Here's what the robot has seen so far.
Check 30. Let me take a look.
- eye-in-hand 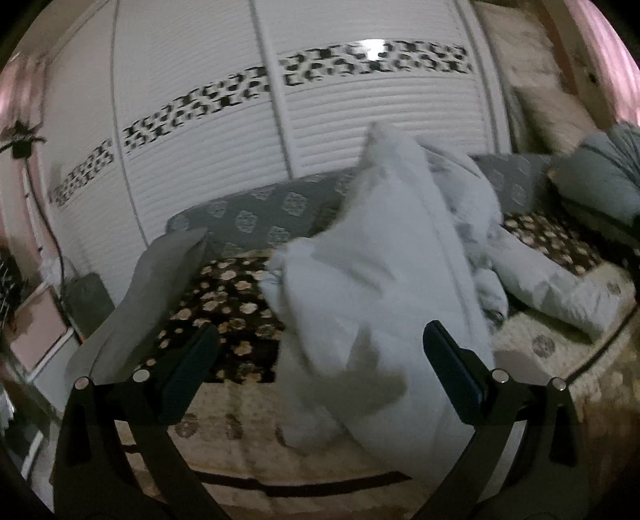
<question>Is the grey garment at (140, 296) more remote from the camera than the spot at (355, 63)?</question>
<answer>no</answer>
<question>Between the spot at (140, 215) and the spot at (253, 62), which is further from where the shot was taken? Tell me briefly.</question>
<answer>the spot at (140, 215)</answer>
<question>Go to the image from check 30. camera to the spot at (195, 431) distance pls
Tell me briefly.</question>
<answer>The camera is 31.0 cm from the spot at (195, 431).</answer>
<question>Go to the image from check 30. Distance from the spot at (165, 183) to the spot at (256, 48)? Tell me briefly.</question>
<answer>I'd say 83.4 cm.</answer>
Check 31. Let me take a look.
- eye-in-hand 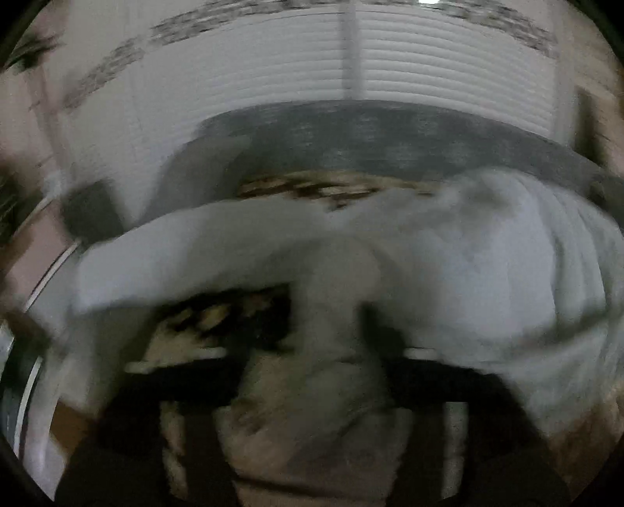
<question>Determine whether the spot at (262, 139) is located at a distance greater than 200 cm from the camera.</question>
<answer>no</answer>
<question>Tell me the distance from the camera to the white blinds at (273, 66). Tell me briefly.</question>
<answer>Estimated at 73.1 cm.</answer>
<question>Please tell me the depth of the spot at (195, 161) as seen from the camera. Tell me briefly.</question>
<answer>Close to 52.9 cm.</answer>
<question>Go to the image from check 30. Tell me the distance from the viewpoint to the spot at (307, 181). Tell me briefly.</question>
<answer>Roughly 85.6 cm.</answer>
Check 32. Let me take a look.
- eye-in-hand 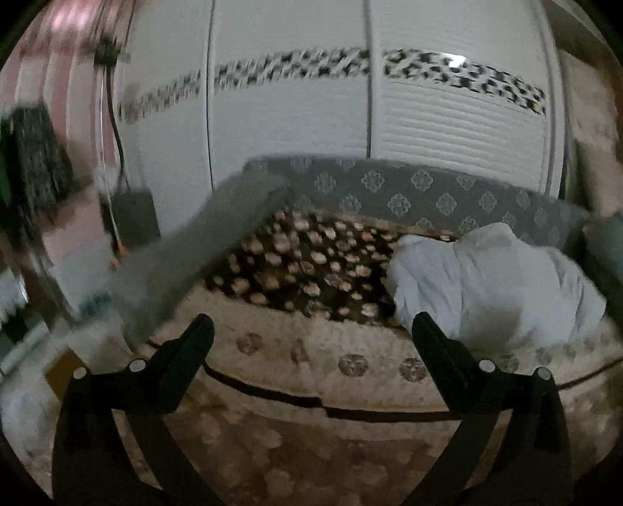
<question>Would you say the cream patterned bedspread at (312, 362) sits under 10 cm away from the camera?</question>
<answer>no</answer>
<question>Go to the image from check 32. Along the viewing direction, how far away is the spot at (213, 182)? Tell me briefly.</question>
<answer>131.6 cm or so.</answer>
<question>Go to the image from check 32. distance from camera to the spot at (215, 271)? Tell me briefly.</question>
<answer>Close to 52.4 cm.</answer>
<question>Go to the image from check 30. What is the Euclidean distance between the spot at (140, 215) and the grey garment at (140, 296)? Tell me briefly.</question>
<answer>roughly 82.3 cm</answer>
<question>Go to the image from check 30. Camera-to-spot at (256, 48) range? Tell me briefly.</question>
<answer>The depth is 82.7 cm.</answer>
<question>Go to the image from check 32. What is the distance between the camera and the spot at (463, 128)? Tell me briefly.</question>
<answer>I'd say 82.8 cm.</answer>
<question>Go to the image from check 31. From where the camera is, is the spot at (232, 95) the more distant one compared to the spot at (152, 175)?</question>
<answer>no</answer>
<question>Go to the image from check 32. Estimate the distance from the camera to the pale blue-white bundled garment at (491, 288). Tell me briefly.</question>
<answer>Maybe 31.6 cm.</answer>
